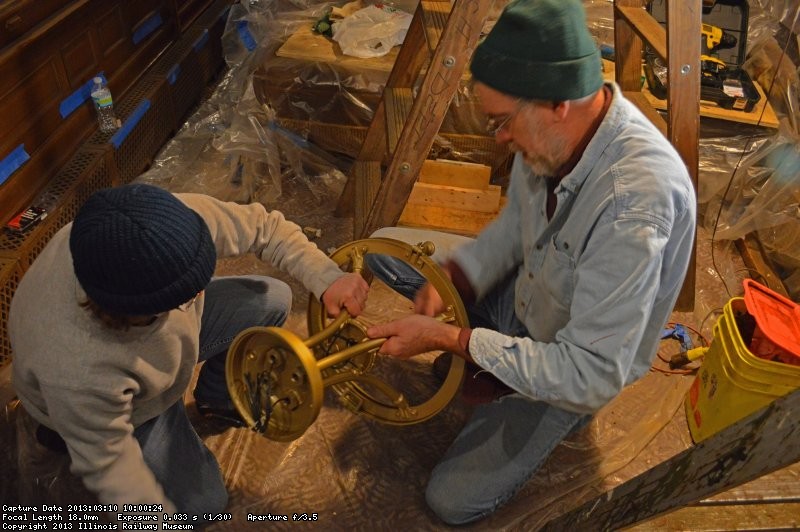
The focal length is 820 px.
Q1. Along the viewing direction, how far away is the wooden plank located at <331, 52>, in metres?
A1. 2.95

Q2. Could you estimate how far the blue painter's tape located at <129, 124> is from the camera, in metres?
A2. 2.98

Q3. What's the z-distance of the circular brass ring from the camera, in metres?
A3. 2.00

